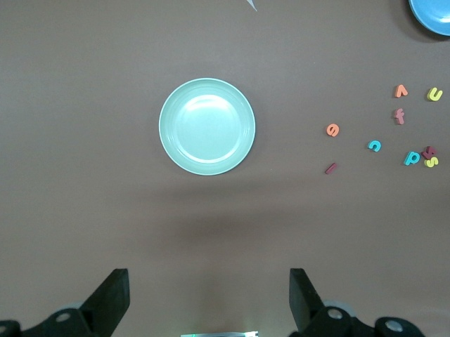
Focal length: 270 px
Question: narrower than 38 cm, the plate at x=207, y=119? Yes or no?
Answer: Yes

